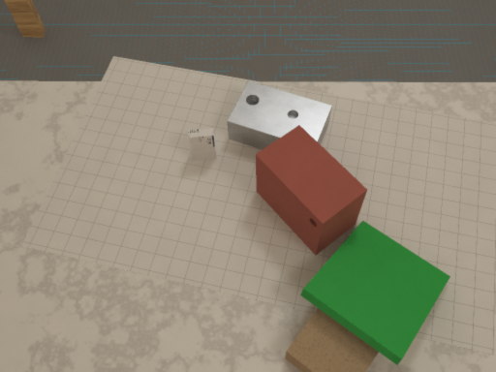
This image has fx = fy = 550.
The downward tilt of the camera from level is 60 deg.
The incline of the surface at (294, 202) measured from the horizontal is 89 deg.
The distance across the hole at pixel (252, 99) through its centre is 2 centimetres.
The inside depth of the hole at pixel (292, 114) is 1 centimetre.
